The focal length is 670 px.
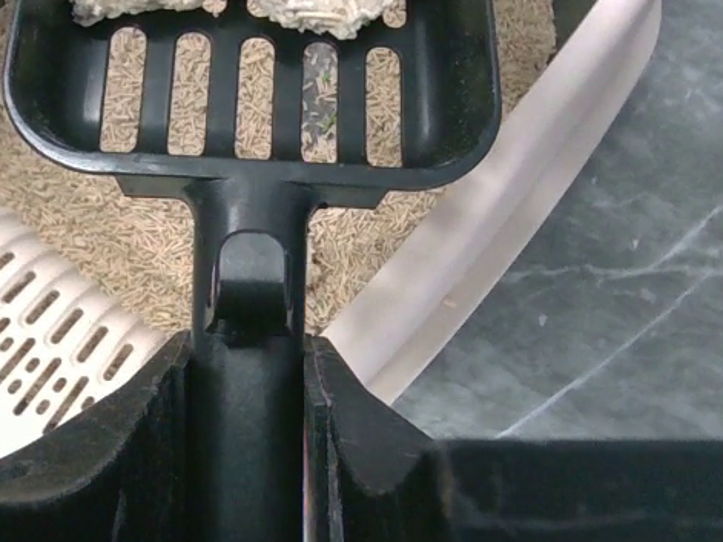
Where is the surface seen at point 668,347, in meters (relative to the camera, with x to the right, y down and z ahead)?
(0.148, 0.038, 0.346)

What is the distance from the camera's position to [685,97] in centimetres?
36.0

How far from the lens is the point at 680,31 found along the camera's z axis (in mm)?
363

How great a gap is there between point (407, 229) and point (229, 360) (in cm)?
20.8

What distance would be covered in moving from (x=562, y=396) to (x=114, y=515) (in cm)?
29.7

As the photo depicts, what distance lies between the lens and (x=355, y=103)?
16.2 cm

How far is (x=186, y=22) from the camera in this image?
158 mm

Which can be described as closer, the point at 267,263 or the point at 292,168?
the point at 267,263

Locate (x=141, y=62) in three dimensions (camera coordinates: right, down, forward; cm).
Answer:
(-5.3, -5.0, 15.4)

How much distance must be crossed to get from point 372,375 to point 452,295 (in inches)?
1.74

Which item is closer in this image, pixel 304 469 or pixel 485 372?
pixel 304 469

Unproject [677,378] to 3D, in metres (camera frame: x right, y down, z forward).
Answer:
(0.152, 0.052, 0.345)

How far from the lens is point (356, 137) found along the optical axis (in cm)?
16.0

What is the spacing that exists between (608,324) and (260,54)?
245mm

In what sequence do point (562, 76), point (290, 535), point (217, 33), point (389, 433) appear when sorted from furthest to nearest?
point (562, 76) → point (217, 33) → point (290, 535) → point (389, 433)

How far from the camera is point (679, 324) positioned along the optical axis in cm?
34.8

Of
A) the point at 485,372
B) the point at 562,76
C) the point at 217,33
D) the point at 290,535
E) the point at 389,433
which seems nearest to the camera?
the point at 389,433

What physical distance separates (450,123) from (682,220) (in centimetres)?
24.1

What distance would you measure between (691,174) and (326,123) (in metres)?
0.261

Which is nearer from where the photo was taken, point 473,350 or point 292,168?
point 292,168

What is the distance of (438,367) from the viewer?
33.0cm

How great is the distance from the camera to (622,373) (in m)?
0.342

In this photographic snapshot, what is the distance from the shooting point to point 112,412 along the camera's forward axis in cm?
9.6
